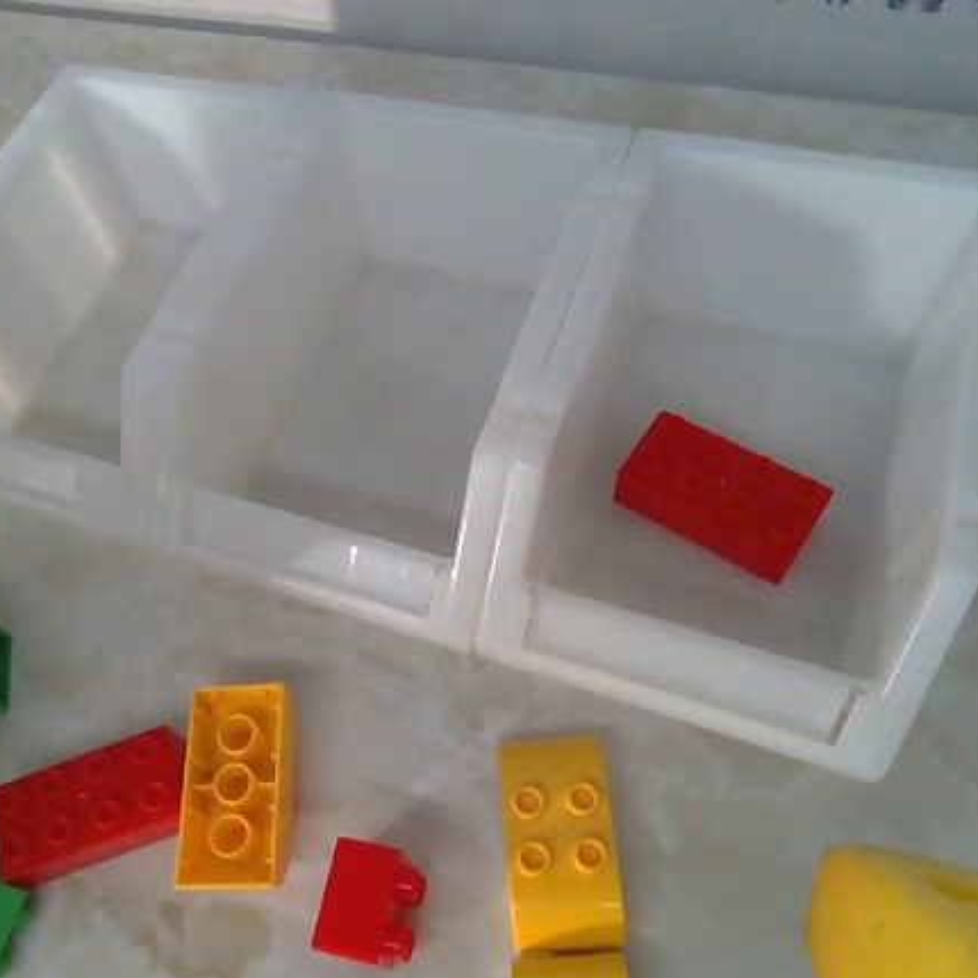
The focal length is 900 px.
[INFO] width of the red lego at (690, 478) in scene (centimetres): 3.5
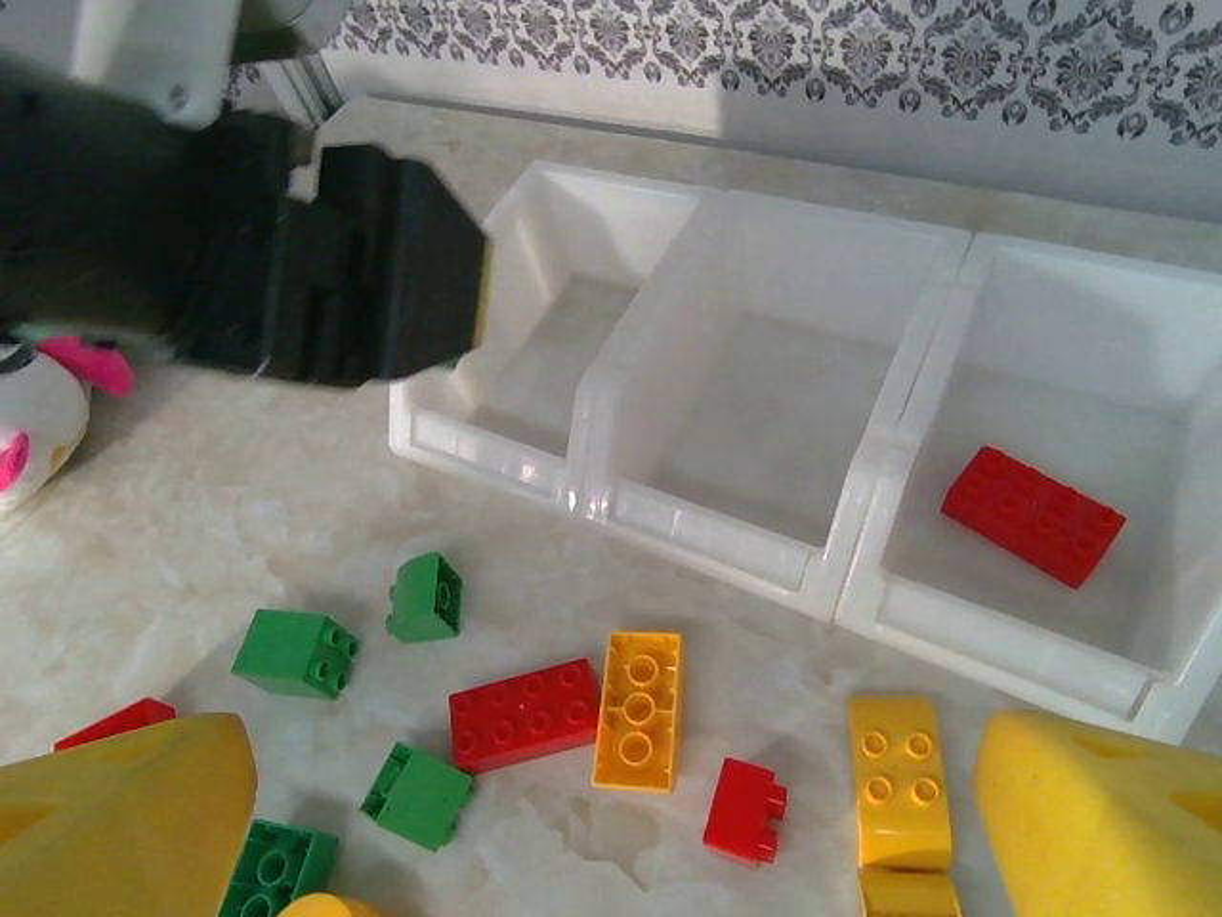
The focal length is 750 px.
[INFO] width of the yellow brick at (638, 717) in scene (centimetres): 3.2
